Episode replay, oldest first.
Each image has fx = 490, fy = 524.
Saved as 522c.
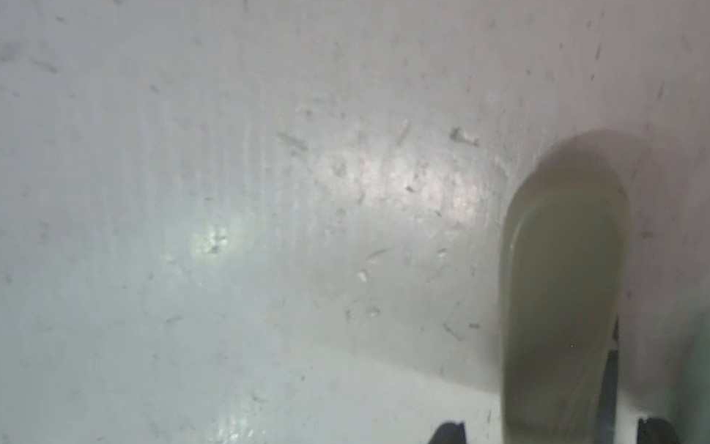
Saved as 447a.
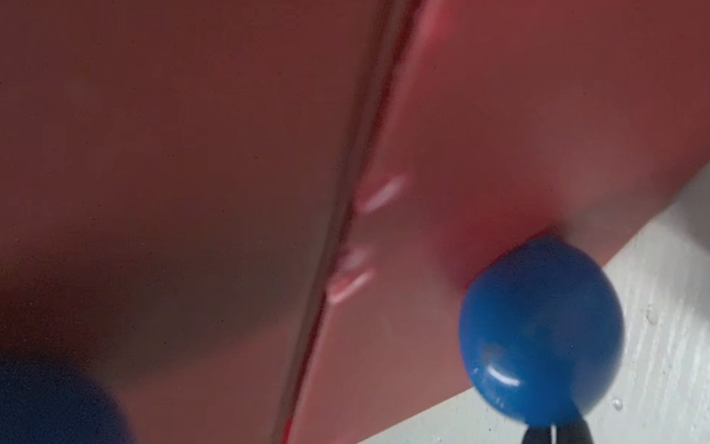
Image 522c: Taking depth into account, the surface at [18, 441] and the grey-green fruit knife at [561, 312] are 15.7 cm apart.
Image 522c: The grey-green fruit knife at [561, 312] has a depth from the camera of 7.9 cm.
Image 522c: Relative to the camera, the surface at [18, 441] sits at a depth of 17.4 cm.
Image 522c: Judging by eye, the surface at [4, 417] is 17.1 cm from the camera.
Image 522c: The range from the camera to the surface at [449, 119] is 8.5 cm.
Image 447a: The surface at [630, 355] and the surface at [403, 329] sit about 6.2 cm from each other.
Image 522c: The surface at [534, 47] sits 7.4 cm from the camera.
